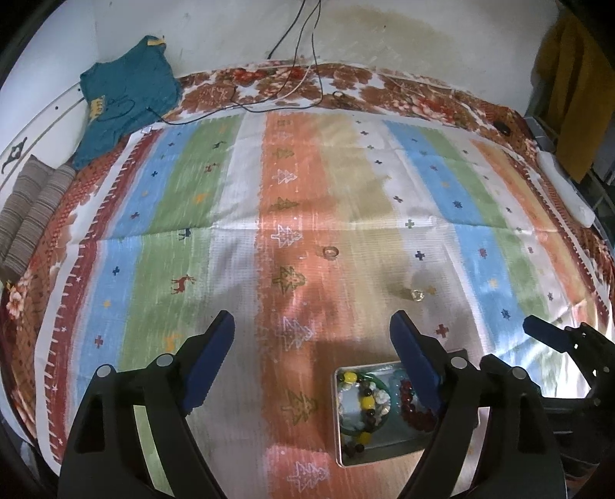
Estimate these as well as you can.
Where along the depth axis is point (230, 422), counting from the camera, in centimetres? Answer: approx. 18.2 centimetres
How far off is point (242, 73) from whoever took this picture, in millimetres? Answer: approx. 655 millimetres
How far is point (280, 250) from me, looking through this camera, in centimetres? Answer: approx. 30.8 centimetres
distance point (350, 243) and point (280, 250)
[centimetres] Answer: approx. 9.7 centimetres
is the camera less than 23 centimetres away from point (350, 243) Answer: no
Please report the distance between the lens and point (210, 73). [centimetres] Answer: approx. 63.8 centimetres
